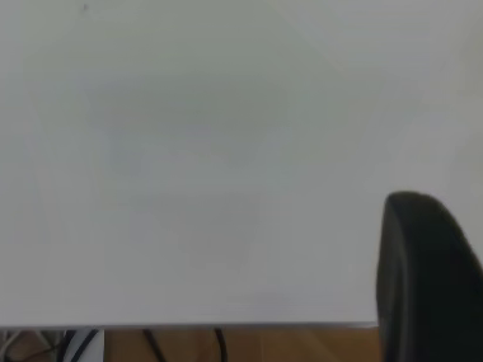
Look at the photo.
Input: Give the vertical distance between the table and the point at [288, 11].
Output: 0 mm
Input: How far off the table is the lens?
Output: 469 mm
